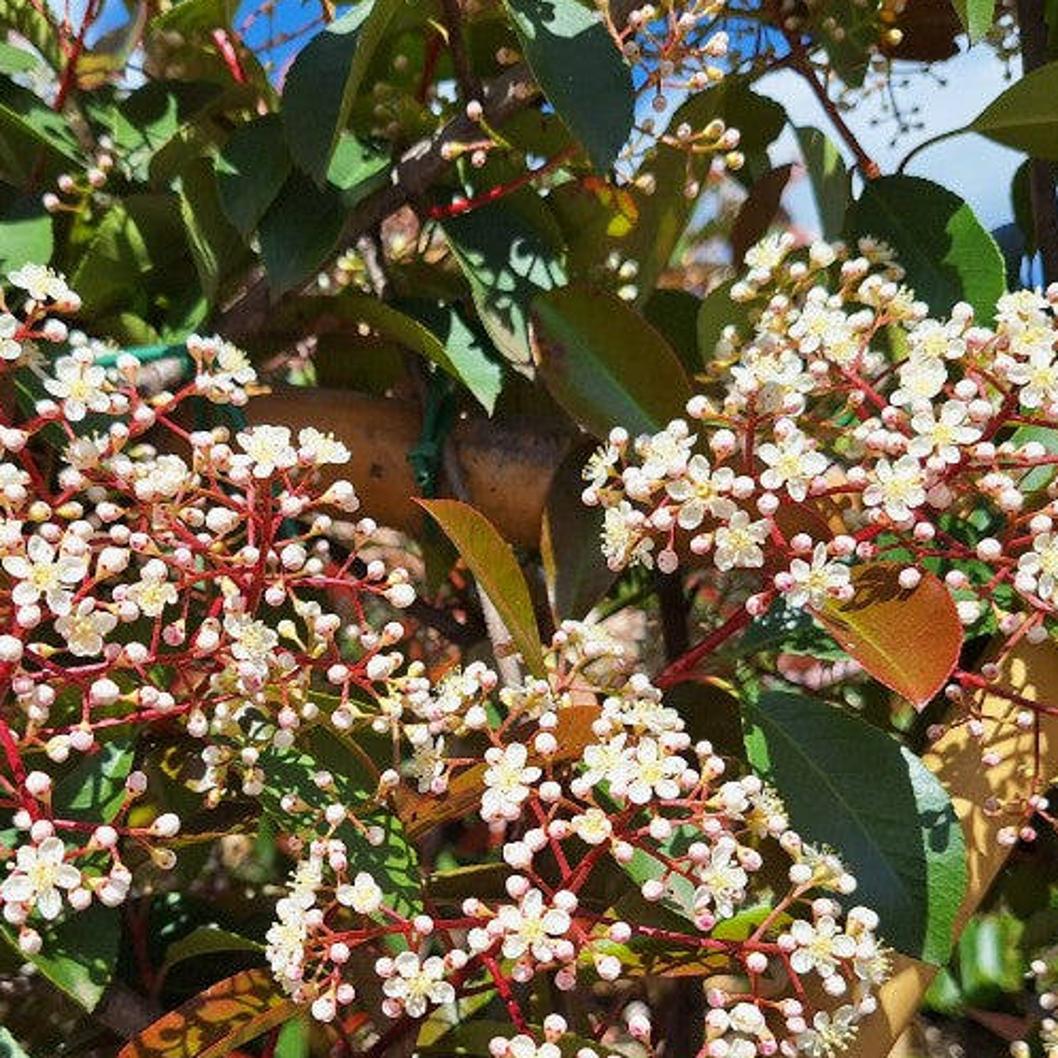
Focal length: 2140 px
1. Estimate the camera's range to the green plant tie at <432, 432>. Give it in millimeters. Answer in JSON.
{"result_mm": 399}
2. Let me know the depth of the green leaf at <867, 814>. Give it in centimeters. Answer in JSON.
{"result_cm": 34.5}
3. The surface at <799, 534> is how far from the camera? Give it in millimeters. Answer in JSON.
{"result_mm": 337}
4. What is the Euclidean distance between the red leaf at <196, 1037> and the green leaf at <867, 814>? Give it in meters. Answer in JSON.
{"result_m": 0.113}
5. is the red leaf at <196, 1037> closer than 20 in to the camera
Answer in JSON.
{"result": true}
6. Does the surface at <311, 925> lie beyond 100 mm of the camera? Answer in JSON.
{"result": true}
